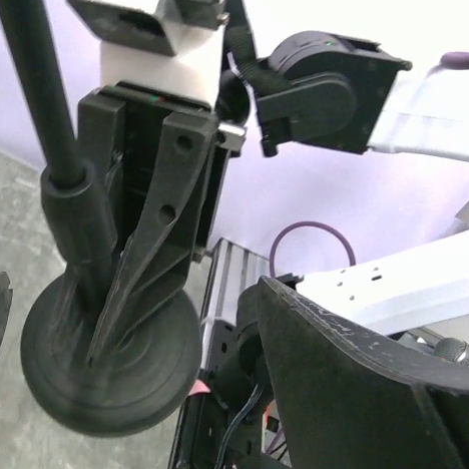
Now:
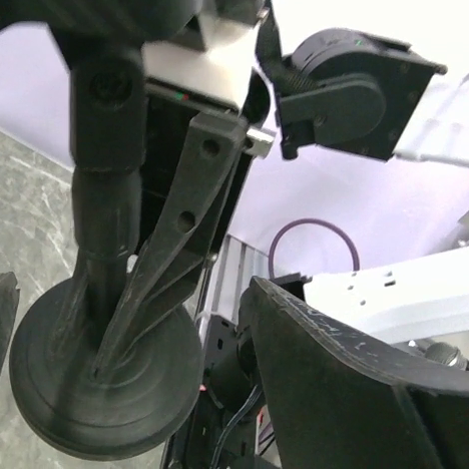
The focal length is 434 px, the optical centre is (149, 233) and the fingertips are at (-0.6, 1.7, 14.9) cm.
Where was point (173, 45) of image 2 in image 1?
[144, 51]
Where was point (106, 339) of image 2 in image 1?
[98, 329]
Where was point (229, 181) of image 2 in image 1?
[206, 175]
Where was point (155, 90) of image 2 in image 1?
[131, 94]
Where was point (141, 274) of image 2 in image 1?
[128, 266]
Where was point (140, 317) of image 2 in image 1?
[131, 308]
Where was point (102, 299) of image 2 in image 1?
[92, 293]
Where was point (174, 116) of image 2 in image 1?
[151, 118]
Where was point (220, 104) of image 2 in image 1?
[193, 103]
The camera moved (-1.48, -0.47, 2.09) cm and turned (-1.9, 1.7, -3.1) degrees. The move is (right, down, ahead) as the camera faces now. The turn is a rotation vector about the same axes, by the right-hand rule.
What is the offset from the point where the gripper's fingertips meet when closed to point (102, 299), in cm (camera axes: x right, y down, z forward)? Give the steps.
In image 1: (92, 293)
Lens distortion: small
With the camera's turn undone = (92, 293) rotated by (1.9, -1.7, 3.1) degrees = (76, 275)
Shift in x = 76 - 102 = -26 px
Pixels from centre = 76 - 149 = -73 px
Depth = (focal length * move right - pixels from centre * move ahead) / shift = (434 * (-1.48) - (-73) * 2.09) / (-26) = (-642.32 - (-152.57)) / (-26) = -489.75 / (-26) = 18.8 cm
Right of the camera = (x - centre x) * depth / focal length = (102 - 149) * 18.8 / 434 = -2.0 cm
Down from the camera = (y - centre y) * depth / focal length = (299 - 233) * 18.8 / 434 = 2.9 cm
Offset = (right, down, depth) - fingertips = (-2.0, 2.9, 18.8) - (-0.6, 1.7, 14.9) = (-1.4, 1.2, 3.9) cm
Between the fingers? no
